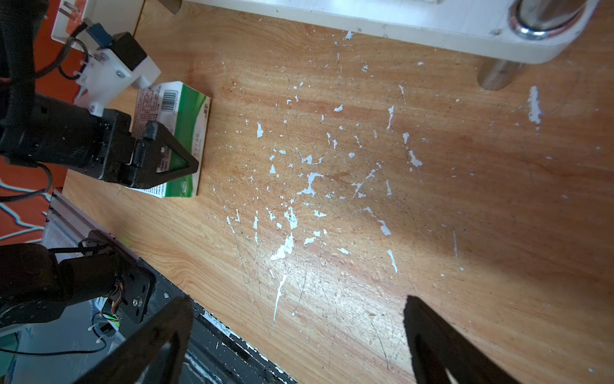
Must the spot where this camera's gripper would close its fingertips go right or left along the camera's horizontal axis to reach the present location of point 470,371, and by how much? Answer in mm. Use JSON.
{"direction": "right", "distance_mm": 48}

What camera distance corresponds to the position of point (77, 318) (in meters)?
0.404

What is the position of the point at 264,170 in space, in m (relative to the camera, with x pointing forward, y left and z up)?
(0.265, 0.044, 0.019)

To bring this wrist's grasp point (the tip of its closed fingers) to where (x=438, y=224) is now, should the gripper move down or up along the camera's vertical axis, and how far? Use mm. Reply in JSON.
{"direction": "up", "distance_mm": 21}

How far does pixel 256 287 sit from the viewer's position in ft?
0.831

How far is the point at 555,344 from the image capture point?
0.496 feet

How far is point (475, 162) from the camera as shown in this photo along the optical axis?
0.591 ft

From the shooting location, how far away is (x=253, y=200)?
0.267 m

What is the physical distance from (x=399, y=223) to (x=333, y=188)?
70 mm

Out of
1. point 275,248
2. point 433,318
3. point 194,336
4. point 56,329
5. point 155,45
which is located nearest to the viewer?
point 433,318

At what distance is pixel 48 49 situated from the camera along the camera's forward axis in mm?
437

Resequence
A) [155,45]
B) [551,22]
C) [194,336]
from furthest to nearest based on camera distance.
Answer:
[155,45], [194,336], [551,22]

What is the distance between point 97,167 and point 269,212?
0.580 feet

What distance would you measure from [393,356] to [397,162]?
0.535 feet

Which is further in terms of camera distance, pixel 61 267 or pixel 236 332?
pixel 61 267

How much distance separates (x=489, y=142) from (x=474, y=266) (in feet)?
0.314

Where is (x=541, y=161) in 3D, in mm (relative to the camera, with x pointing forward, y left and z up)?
(163, -184, 18)

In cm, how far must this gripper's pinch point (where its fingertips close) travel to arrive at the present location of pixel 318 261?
13.4

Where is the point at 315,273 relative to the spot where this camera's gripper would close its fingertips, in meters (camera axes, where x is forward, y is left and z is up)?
(0.131, -0.015, -0.034)

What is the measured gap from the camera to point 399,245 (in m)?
0.197

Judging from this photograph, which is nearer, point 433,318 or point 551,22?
point 433,318

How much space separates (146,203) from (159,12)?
0.324 metres

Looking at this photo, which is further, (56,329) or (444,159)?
(56,329)

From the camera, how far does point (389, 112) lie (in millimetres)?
212

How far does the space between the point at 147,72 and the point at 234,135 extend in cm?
11.1

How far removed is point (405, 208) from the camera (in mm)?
198

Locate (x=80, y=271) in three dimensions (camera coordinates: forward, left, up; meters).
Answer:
(0.306, 0.315, -0.113)
